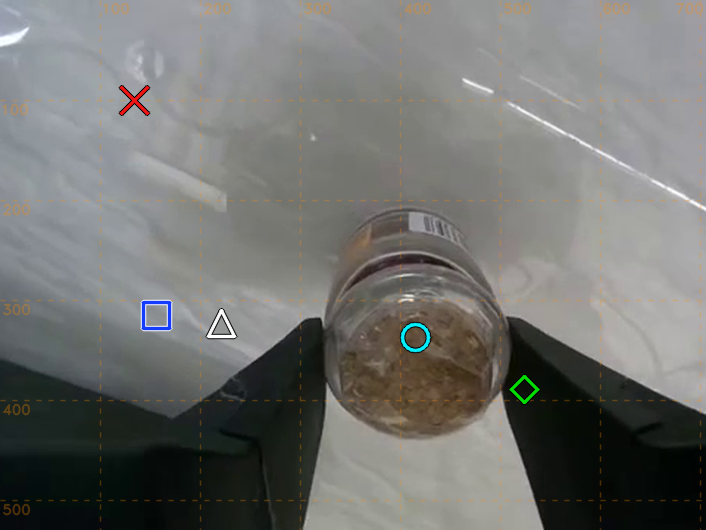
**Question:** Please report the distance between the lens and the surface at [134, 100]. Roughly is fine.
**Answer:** The camera is 138 mm from the surface at [134, 100].

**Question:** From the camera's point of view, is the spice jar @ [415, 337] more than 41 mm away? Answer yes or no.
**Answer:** Yes.

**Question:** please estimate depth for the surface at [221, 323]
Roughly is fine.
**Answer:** Around 159 mm.

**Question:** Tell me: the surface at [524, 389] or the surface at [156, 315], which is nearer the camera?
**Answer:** The nearer one is the surface at [524, 389].

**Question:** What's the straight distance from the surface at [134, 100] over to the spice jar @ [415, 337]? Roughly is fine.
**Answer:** ~106 mm

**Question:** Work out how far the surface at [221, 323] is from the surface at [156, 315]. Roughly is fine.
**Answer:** Around 21 mm, point to point.

